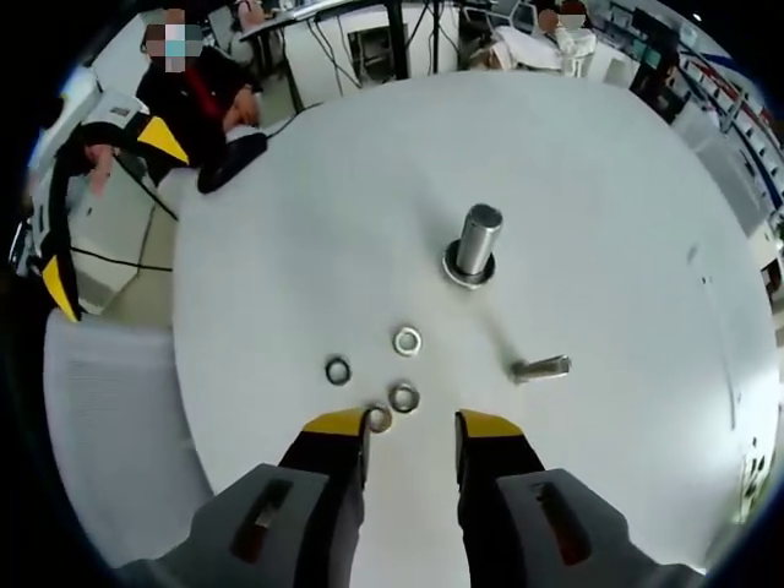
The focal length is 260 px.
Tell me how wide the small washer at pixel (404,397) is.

Something like 0.019 metres.

